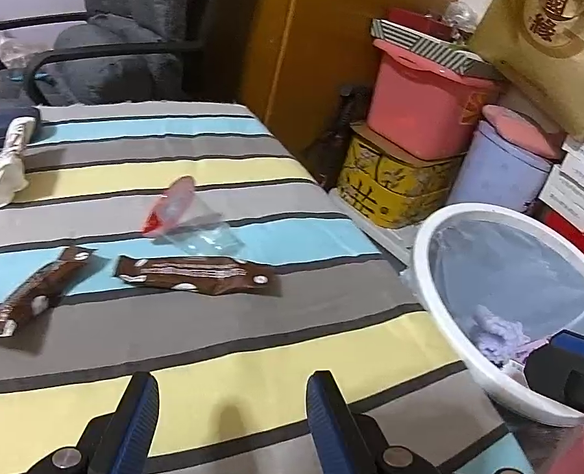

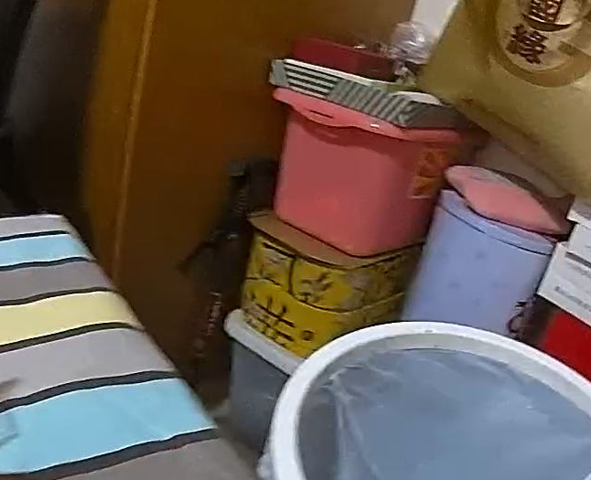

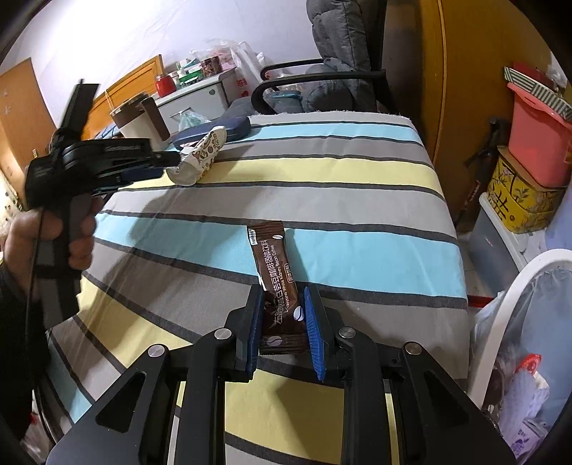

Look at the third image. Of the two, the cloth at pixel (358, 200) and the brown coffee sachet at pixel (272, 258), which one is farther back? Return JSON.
{"estimate": "cloth"}
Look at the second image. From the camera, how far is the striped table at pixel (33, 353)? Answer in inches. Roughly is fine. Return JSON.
{"estimate_in": 11}
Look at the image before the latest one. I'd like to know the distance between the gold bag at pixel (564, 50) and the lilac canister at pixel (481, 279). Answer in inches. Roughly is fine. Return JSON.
{"estimate_in": 13}
